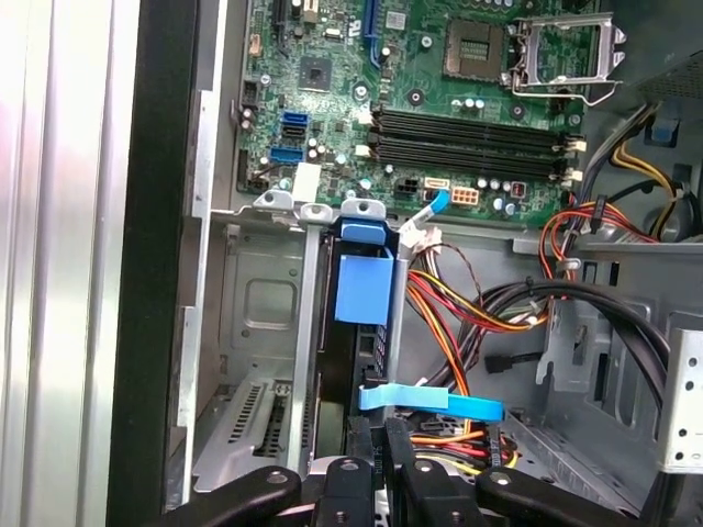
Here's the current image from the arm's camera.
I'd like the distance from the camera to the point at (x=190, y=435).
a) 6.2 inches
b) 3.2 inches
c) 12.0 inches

a

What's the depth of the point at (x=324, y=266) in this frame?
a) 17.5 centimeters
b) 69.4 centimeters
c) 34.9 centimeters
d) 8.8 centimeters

a

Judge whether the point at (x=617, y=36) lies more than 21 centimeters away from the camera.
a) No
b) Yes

b

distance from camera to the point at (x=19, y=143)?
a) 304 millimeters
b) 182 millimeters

a

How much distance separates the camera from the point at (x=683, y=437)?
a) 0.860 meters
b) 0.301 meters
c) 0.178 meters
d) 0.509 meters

c

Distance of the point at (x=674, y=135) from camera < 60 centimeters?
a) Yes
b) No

a

